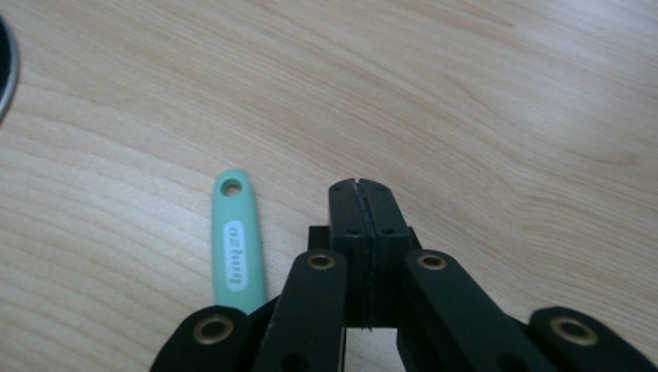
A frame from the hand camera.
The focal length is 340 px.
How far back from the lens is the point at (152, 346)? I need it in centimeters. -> about 10.9 cm
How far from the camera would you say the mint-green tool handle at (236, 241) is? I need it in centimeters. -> about 12.1 cm
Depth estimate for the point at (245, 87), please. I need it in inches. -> about 6.2 in
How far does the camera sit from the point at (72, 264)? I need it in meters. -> about 0.117 m
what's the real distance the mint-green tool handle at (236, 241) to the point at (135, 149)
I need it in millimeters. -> about 60 mm
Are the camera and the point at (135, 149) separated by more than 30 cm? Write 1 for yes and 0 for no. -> 0
